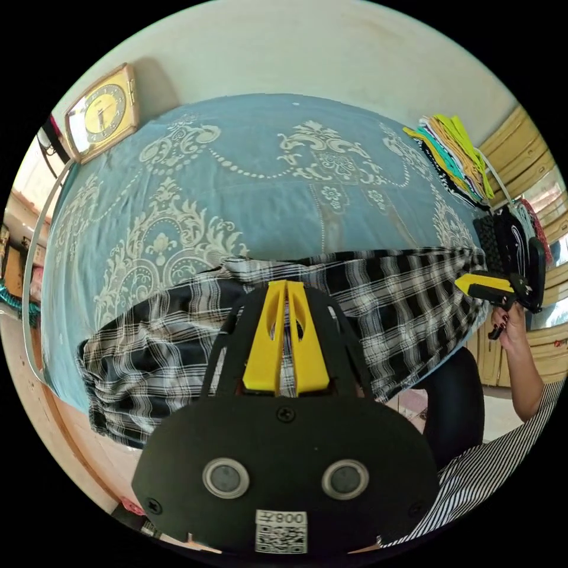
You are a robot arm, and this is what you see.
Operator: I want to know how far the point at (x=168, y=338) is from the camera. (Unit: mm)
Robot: 196 mm
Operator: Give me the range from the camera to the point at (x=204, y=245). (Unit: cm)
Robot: 24.8 cm
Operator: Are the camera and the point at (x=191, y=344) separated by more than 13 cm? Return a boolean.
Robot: True
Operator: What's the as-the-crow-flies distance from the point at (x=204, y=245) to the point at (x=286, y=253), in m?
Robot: 0.135 m
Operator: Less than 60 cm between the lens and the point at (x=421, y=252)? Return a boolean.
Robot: True
